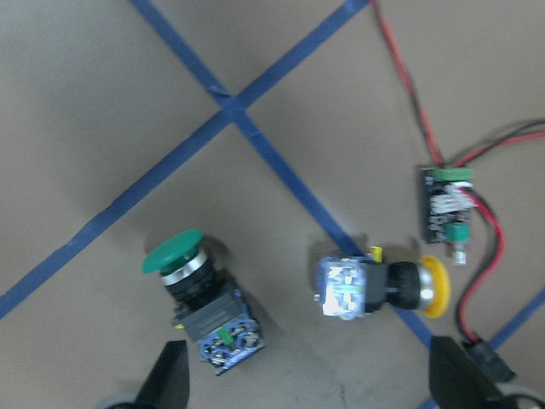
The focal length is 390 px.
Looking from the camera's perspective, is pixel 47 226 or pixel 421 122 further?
pixel 421 122

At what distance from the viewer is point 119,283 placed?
8.70 inches

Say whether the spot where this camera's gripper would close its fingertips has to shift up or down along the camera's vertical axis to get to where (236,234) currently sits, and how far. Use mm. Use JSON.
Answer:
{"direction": "up", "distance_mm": 41}

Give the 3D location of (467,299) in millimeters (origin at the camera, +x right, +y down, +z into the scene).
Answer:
(124, 60, 254)

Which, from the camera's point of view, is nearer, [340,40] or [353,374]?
[340,40]

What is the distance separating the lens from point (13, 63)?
201 millimetres

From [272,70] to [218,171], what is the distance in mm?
64

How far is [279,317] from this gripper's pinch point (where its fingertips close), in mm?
78

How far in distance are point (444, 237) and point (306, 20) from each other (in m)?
0.154

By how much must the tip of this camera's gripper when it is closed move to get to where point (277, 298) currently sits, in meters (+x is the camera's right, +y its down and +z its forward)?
(-0.011, -0.002, 0.075)

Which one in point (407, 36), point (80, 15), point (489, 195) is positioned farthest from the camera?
point (489, 195)

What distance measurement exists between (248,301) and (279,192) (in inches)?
2.64

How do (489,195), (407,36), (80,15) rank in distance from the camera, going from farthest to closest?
(489,195), (407,36), (80,15)

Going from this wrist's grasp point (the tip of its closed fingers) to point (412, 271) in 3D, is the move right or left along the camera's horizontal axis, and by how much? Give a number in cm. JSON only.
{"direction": "right", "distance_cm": 6.9}

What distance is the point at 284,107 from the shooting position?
22.2cm

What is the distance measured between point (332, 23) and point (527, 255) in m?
0.191

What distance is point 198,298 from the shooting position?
21.8 centimetres

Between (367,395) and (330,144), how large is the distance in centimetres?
16.3

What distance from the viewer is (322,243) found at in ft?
0.776

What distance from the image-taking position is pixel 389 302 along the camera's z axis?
24.1cm

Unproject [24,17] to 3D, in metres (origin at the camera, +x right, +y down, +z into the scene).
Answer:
(-0.128, -0.097, 0.201)

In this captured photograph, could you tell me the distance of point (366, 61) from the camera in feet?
0.740

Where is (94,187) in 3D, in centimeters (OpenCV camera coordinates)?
(-9.8, -1.0, 21.4)

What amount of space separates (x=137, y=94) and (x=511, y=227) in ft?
0.784

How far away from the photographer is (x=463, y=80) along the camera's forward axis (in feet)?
0.774

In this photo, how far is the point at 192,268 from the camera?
214 millimetres
